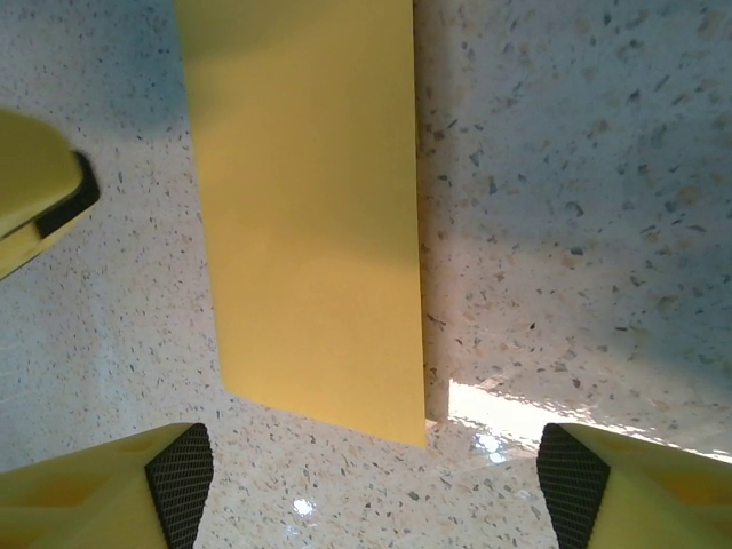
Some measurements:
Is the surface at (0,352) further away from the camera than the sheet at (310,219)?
yes
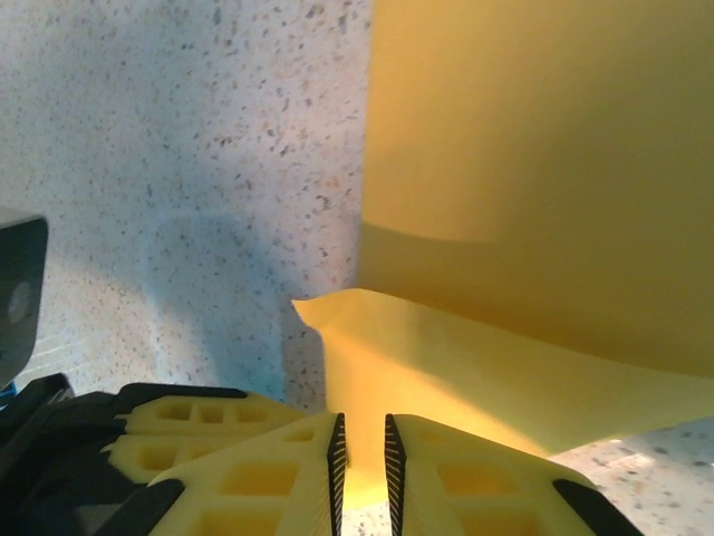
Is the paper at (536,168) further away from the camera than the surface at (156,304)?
no
